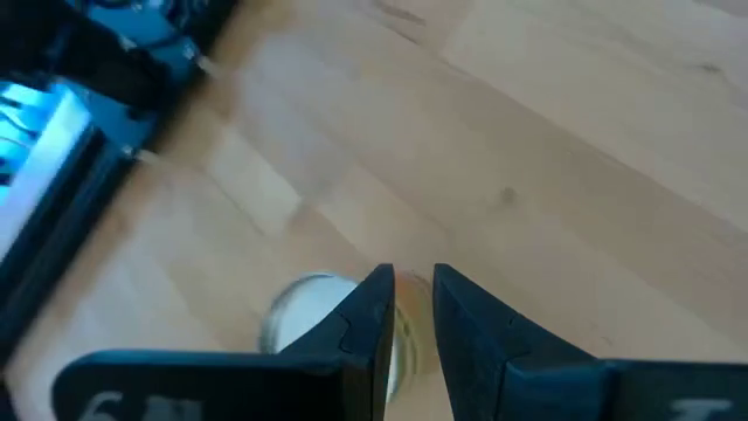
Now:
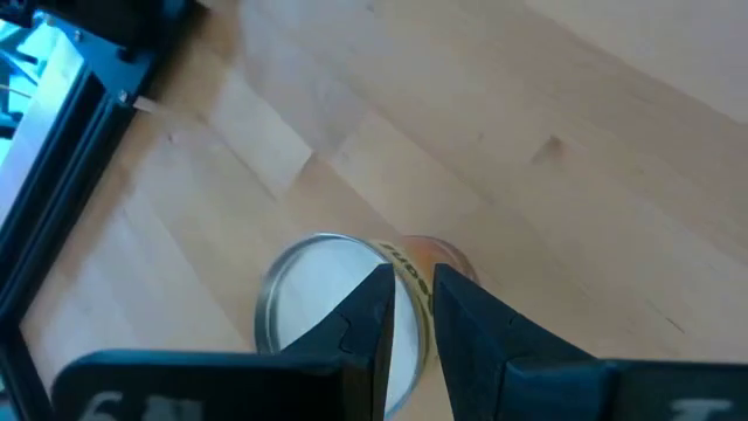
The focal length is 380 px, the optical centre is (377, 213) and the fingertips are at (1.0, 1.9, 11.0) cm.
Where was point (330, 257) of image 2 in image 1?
[322, 292]
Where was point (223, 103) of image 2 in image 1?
[220, 155]
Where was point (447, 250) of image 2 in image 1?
[422, 286]
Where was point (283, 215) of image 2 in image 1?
[275, 256]
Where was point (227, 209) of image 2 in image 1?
[222, 251]
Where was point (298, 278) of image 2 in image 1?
[295, 311]
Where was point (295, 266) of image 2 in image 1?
[292, 302]
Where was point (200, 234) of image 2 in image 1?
[196, 274]
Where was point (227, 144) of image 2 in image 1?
[224, 191]
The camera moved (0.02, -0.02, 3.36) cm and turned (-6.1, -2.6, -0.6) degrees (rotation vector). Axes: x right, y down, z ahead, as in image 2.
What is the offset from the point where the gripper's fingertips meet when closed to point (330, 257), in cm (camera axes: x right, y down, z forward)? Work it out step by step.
In image 1: (322, 292)
Lens distortion: small, but the parallax is too slight for a reliable depth
Depth by eye: about 14.7 cm
Right of the camera = (x - centre x) * depth / focal length = (330 - 377) * 14.7 / 380 = -1.8 cm
Down from the camera = (y - centre y) * depth / focal length = (257 - 213) * 14.7 / 380 = 1.7 cm
From the fingertips = (right, down, depth) - fingertips = (-1.8, 1.7, 14.7) - (1.0, 1.9, 11.0) = (-2.8, -0.2, 3.7) cm
Between the fingers? no
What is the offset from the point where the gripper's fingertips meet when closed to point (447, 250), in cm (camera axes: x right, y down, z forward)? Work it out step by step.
In image 1: (422, 286)
Lens distortion: small
Corrected for the turn = (422, 286) rotated by (6.1, 2.6, 0.6) degrees = (438, 246)
Parallax in x = 438 - 447 = -9 px, too small to triangulate
Depth by eye: about 20.8 cm
Right of the camera = (x - centre x) * depth / focal length = (447 - 377) * 20.8 / 380 = 3.8 cm
Down from the camera = (y - centre y) * depth / focal length = (250 - 213) * 20.8 / 380 = 2.0 cm
From the fingertips = (right, down, depth) - fingertips = (3.8, 2.0, 20.8) - (1.0, 1.9, 11.0) = (2.8, 0.1, 9.8) cm
Between the fingers? no
